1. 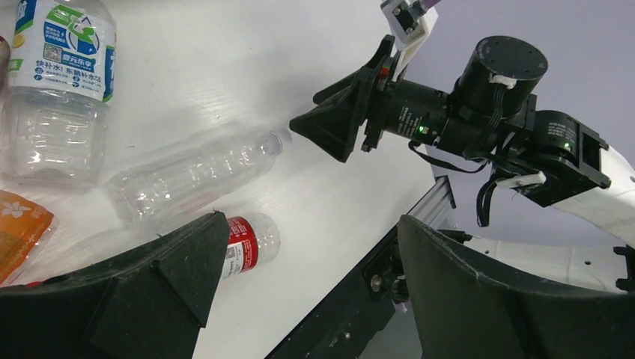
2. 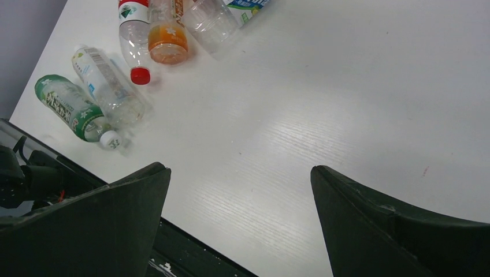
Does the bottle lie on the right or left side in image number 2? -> left
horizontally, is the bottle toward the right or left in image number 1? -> left
